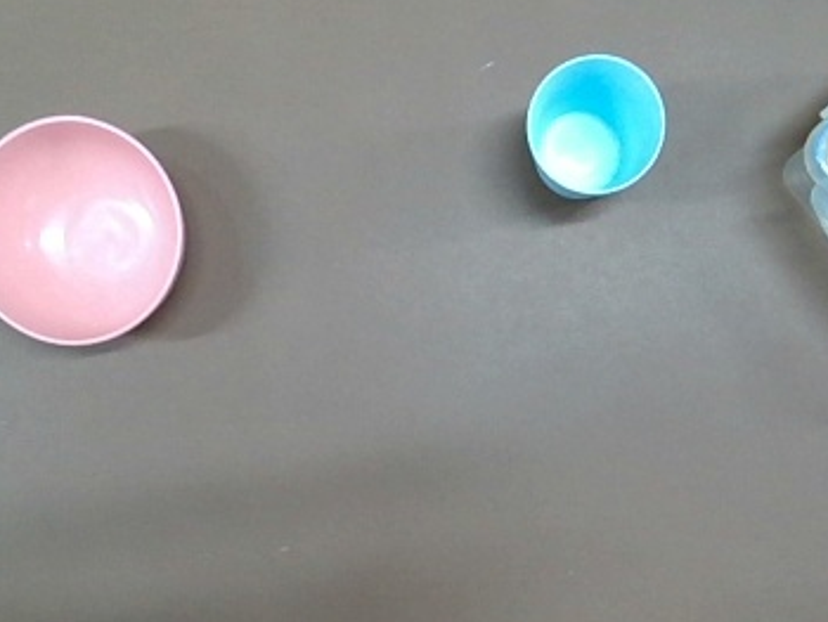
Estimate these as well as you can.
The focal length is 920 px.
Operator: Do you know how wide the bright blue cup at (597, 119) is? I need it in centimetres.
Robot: 8
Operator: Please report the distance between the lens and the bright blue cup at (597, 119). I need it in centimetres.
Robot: 57
